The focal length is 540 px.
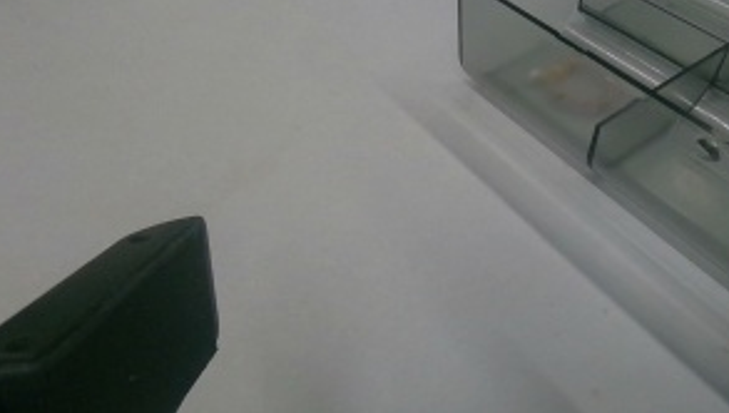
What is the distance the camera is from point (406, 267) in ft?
0.49

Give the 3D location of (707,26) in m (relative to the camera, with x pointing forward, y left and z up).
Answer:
(0.202, -0.137, 0.072)

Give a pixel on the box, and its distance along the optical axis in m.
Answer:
(685, 88), 0.159 m

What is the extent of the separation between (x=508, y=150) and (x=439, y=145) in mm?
23

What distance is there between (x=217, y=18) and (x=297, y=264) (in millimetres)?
138

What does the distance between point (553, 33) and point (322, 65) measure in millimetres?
100

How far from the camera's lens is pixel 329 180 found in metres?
0.17

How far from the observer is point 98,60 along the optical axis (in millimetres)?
229

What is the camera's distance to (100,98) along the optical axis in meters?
0.21

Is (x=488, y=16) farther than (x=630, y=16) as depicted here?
No

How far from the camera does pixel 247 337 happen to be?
14.3cm

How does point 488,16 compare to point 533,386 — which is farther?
point 488,16

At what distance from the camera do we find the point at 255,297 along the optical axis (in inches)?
5.92

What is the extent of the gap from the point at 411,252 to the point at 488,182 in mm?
35

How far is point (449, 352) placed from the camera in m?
0.13

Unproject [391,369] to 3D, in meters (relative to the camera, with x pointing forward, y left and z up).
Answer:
(0.133, -0.007, -0.040)

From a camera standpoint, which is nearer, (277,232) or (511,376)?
(511,376)

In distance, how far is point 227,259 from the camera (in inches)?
6.28
